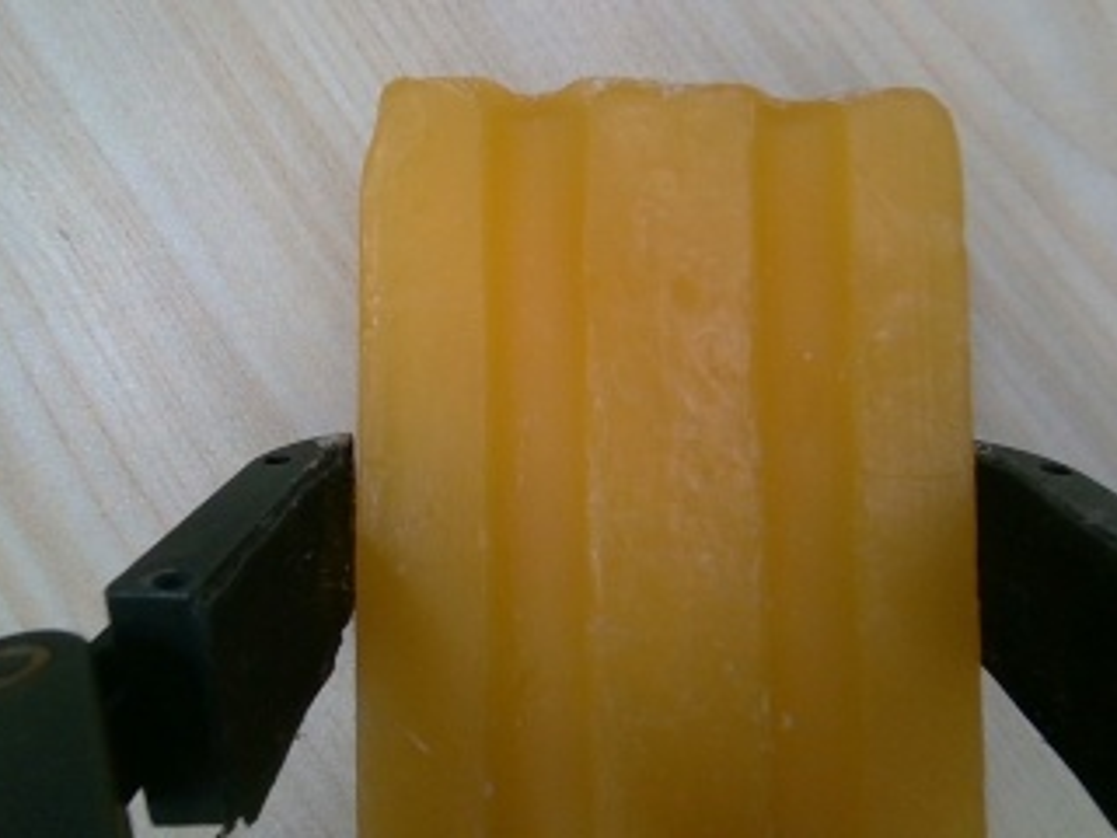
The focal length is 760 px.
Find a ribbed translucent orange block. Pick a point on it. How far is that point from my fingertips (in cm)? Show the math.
Where the fingertips would meet: at (634, 462), depth ≈ 11.2 cm
Ribbed translucent orange block: at (664, 584), depth ≈ 7.5 cm
Ahead = object depth − fingertip depth = 7.5 − 11.2 = -3.7 cm
Right of the fingertips ≈ 0.0 cm
Down from the fingertips ≈ 1.0 cm
Total distance = √(ahead² + right² + down²) = √((-3.7)² + 0.0² + 1.0²) = 3.8 cm
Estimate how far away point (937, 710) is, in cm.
7.6
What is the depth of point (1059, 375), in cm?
11.8
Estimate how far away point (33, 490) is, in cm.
11.0
